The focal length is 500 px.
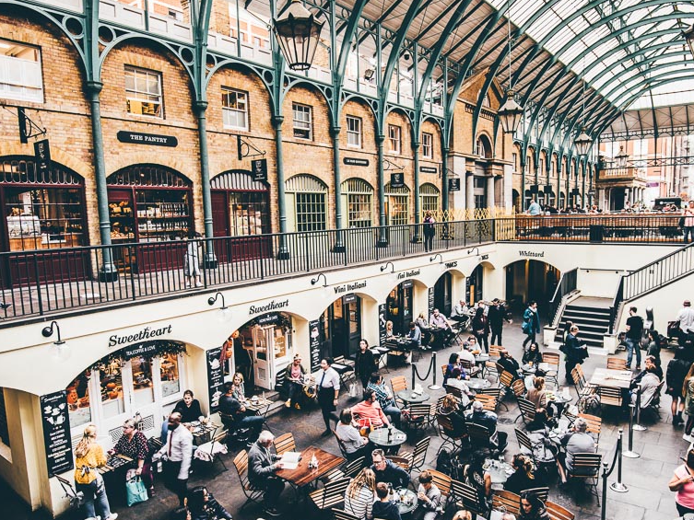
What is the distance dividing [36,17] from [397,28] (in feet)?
45.8

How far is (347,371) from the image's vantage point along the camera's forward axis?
14.5m

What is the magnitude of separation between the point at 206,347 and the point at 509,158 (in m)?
23.2

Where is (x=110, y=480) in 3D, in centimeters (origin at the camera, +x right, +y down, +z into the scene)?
(-425, 398, 913)

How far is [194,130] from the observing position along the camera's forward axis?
1423cm

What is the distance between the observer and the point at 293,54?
8997mm

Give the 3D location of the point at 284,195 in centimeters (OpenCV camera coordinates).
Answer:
(-206, -214, 1658)

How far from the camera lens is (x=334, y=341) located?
16.6 metres

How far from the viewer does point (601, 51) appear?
109 feet

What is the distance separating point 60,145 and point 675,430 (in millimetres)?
15302

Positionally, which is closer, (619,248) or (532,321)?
(532,321)

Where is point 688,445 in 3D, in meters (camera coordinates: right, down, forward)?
(6.98, 3.81, 10.12)

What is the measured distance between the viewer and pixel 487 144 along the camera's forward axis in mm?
28024

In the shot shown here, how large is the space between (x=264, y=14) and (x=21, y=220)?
10736mm

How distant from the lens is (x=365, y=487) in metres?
7.27

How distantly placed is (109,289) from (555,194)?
35644 millimetres

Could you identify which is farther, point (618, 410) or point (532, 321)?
point (532, 321)

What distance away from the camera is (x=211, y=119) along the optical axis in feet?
48.4

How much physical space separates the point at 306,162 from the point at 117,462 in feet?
37.5

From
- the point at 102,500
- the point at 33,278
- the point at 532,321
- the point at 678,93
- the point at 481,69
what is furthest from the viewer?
the point at 678,93

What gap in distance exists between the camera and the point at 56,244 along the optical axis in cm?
1215

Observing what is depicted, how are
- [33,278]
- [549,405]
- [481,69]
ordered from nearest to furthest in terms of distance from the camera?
[549,405] → [33,278] → [481,69]

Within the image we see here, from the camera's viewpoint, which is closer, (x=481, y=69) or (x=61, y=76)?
(x=61, y=76)
